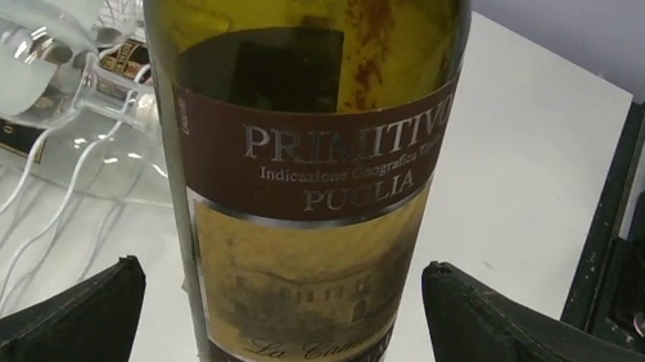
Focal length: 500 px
- Moving the label at (x=12, y=136) and the wine bottle at (x=309, y=19) only sideways so that one eclipses the other as seen from the camera, which gets eclipsed, the wine bottle at (x=309, y=19) or the label at (x=12, y=136)? Format: JSON
- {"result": "the label"}
- If the wine bottle at (x=309, y=19) and the label at (x=12, y=136) swapped places, would the wine bottle at (x=309, y=19) end up closer to the camera than it is now? Format: JSON
- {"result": "no"}
- Does nudging the label at (x=12, y=136) on its right side, as the camera sees it, move it farther or closer, relative to the wine bottle at (x=309, y=19)? Format: JSON
- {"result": "farther"}
- Which way, left or right, should a helper shove the label at (x=12, y=136), as seen by the camera, so the gap between it and the gripper grows? Format: JSON
- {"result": "left"}
